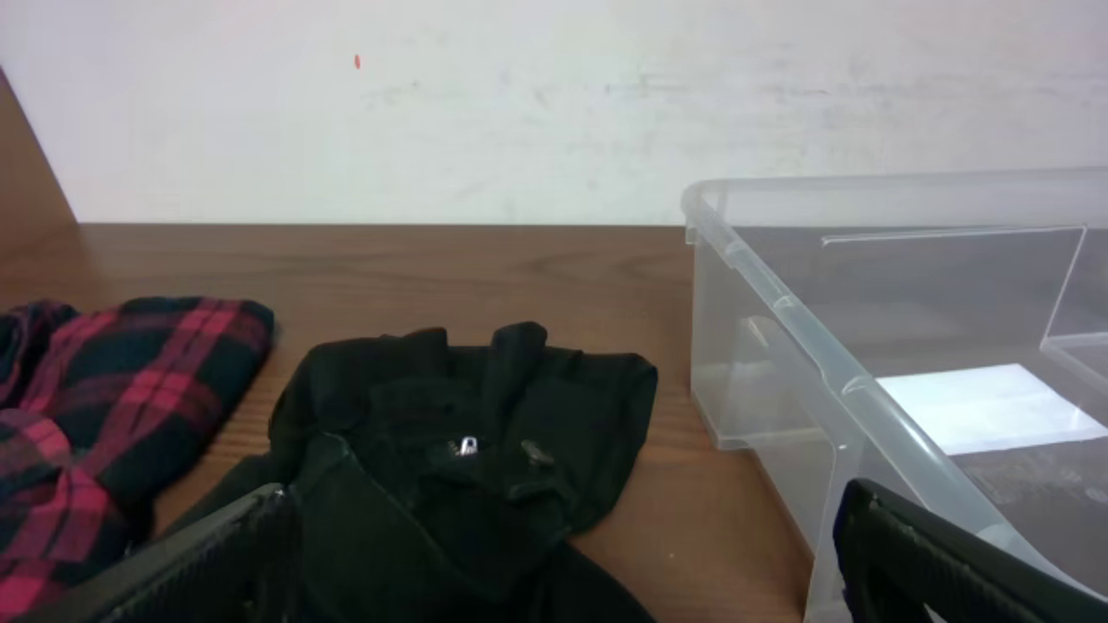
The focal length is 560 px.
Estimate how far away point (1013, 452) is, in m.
0.317
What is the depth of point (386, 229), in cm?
59.3
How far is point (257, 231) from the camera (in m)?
0.592
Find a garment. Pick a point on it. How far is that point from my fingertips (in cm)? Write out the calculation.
Where the fingertips would meet: at (552, 512), depth ≈ 9.5 cm
Garment: at (440, 521), depth ≈ 20.7 cm
Ahead = object depth - fingertip depth = 20.7 - 9.5 = 11.2 cm
Right of the fingertips ≈ -4.3 cm
Down from the fingertips ≈ 4.3 cm
Straight-line distance = √(ahead² + right² + down²) = √(11.2² + (-4.3)² + 4.3²) = 12.7 cm
